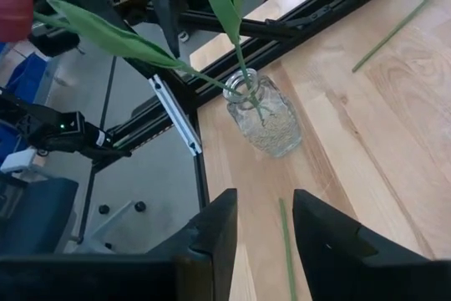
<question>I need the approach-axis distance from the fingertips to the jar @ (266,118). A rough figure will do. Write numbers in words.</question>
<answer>Twenty-one centimetres</answer>
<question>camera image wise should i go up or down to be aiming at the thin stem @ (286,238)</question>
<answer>Down</answer>
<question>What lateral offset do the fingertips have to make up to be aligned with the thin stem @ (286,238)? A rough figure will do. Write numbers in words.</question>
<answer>Four centimetres right</answer>
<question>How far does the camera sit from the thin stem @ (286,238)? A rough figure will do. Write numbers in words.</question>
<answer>Thirty-two centimetres</answer>
